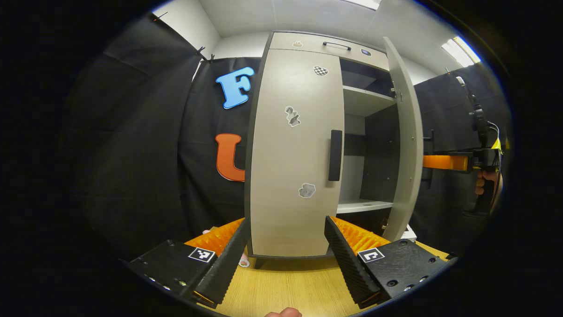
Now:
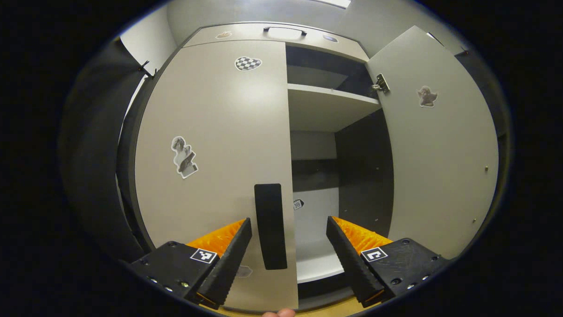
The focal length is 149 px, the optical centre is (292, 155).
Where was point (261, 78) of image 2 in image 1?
[329, 83]
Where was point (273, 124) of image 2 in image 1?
[336, 107]
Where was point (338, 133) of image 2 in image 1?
[367, 117]
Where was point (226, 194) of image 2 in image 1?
[313, 136]
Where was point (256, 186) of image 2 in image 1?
[331, 131]
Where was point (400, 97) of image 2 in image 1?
[405, 98]
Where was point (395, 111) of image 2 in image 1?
[401, 106]
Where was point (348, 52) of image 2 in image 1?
[378, 65]
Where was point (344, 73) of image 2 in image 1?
[373, 77]
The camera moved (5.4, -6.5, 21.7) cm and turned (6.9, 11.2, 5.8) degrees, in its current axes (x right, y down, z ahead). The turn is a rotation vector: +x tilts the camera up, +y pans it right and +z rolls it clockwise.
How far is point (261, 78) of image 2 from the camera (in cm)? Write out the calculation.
In image 1: (329, 83)
Lens distortion: too large to triangulate
Estimated depth ≈ 19.9 cm
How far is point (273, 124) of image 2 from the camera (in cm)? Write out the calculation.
In image 1: (336, 107)
Lens distortion: too large to triangulate
Estimated depth ≈ 19.0 cm
